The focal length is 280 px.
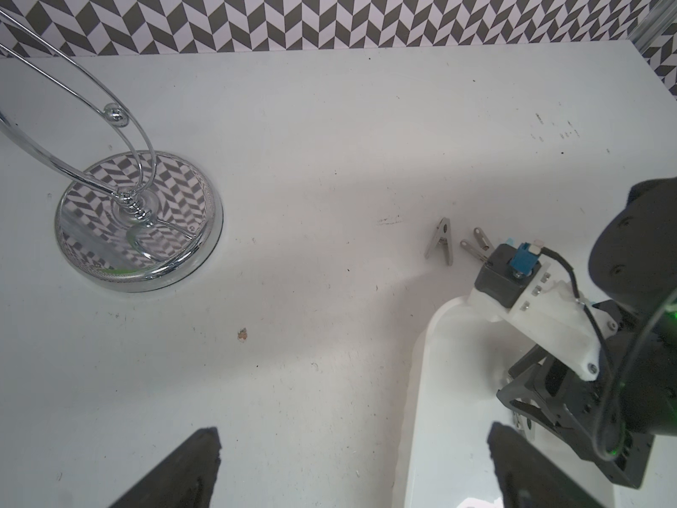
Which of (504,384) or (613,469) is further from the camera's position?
(504,384)

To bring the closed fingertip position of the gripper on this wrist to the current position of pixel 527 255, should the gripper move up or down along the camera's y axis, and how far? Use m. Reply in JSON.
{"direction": "up", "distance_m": 0.055}

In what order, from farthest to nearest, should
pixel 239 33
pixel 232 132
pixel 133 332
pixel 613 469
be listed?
1. pixel 239 33
2. pixel 232 132
3. pixel 133 332
4. pixel 613 469

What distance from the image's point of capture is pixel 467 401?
0.278 meters

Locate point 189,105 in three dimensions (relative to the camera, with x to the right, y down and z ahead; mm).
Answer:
(-197, -182, 387)

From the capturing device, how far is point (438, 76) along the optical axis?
1.568ft

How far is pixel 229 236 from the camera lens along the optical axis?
1.041 feet

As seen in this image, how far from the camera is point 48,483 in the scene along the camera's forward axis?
0.216 m

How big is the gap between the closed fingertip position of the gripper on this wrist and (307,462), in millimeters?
192

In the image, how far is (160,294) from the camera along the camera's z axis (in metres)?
0.284

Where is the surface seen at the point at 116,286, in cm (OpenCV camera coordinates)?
(-21.7, 3.1, 27.7)

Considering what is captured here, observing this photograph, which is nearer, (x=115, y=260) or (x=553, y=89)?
(x=115, y=260)

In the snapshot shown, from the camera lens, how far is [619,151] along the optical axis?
1.514ft

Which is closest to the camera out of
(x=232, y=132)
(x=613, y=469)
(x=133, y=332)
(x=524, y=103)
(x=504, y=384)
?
(x=613, y=469)

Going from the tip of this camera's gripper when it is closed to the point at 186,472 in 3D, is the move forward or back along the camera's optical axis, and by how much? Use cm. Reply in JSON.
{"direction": "back", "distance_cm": 2.2}

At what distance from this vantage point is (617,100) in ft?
1.696

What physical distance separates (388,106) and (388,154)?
0.291 feet

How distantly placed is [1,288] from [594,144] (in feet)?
2.537

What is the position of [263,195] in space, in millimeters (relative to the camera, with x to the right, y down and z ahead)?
(-89, -64, 344)

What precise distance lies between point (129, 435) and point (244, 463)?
0.329ft

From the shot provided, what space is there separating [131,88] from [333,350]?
1.354 ft

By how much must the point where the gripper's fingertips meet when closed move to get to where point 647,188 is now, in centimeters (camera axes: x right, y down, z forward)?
(14.9, -8.6, 4.8)

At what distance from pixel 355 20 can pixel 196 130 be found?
28.3 centimetres

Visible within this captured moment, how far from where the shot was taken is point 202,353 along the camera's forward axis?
0.266m

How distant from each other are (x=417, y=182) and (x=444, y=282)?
13.1 cm

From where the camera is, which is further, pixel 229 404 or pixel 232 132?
pixel 232 132

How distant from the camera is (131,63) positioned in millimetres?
406
